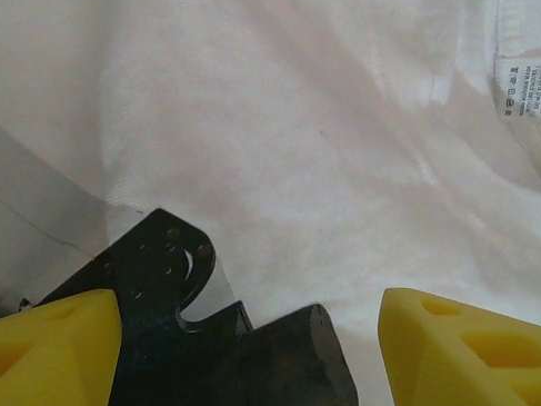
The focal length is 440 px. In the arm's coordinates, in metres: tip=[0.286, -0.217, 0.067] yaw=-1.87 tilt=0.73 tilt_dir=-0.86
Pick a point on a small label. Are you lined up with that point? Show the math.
Small label: at (520, 93)
Going straight down, the gripper lands at: (182, 281)
Offset right in the image ≈ 0.170 m
Offset up in the image ≈ 0.079 m
Image right, in the arm's axes = (cos(yaw), sin(yaw)) = (cos(-1.87), sin(-1.87)) = (-0.295, -0.956)
Image up, in the arm's axes = (-sin(yaw), cos(yaw)) = (0.956, -0.295)
Move = offset right × image right + offset up × image up = 0.170 × (-0.295, -0.956) + 0.079 × (0.956, -0.295) = (0.025, -0.186) m
Target = tip + move = (0.286, -0.217) + (0.025, -0.186) = (0.311, -0.403) m
Distance to move = √(0.025² + (-0.186)²) = 0.188 m
Lined up (within 0.02 m)? 0.188 ≥ 0.02, so no
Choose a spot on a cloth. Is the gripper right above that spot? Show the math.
Cloth: at (258, 60)
Going straight down, the gripper lands at: (182, 281)
Offset right in the image ≈ 0.026 m
Offset up in the image ≈ 0.075 m
Image right, in the arm's axes = (cos(yaw), sin(yaw)) = (cos(-1.87), sin(-1.87)) = (-0.295, -0.956)
Image up, in the arm's axes = (-sin(yaw), cos(yaw)) = (0.956, -0.295)
Move = offset right × image right + offset up × image up = 0.026 × (-0.295, -0.956) + 0.075 × (0.956, -0.295) = (0.064, -0.047) m
Target = tip + move = (0.286, -0.217) + (0.064, -0.047) = (0.350, -0.264) m
Distance to move = √(0.064² + (-0.047)²) = 0.079 m
Lined up (within 0.02 m)? 0.079 ≥ 0.02, so no
